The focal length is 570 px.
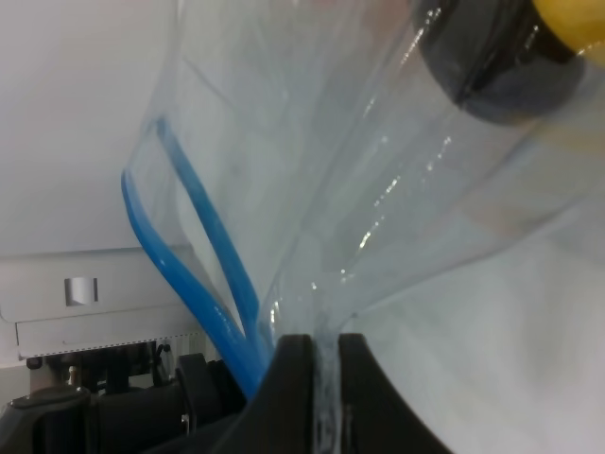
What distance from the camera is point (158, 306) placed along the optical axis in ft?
5.764

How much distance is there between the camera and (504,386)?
0.733 feet

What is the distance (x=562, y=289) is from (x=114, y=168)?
797 millimetres

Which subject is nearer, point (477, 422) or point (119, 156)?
point (477, 422)

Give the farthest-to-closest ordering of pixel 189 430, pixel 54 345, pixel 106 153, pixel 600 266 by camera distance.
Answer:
pixel 54 345
pixel 106 153
pixel 189 430
pixel 600 266

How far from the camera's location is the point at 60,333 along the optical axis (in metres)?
1.732

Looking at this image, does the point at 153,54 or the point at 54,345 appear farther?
the point at 54,345

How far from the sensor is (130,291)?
1699 millimetres

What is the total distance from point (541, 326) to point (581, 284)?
0.93 inches

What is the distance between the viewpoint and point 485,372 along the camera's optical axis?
0.763 ft

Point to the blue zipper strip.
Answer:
[183,282]

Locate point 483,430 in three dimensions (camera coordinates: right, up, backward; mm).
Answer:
(75, -82, -237)

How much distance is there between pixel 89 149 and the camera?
2.817 ft

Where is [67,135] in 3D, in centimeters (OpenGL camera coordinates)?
(-33.9, 13.8, -83.6)

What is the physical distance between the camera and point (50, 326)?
171.8 cm

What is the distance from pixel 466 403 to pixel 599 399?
6.44 inches

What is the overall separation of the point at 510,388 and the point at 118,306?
1637mm

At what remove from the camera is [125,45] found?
77.0cm
